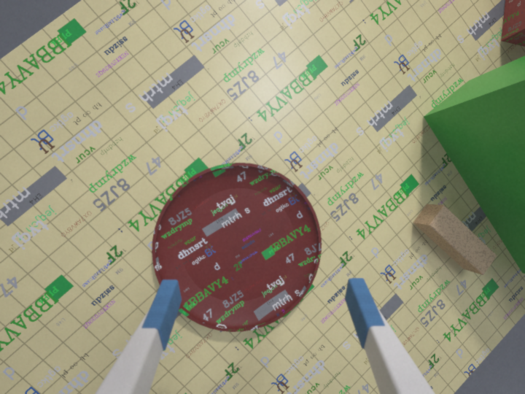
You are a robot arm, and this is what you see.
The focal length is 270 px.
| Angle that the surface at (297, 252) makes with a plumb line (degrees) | 74 |
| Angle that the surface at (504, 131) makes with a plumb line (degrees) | 0 |
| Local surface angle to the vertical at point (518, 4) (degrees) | 0 |
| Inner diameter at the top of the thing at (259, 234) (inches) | 5.7 |
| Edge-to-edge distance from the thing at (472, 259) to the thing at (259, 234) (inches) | 4.2 |
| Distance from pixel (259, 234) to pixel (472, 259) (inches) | 8.4 |
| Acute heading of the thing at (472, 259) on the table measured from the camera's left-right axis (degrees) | 40 |
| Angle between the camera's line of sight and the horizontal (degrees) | 81 |
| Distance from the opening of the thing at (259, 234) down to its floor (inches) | 0.4 |
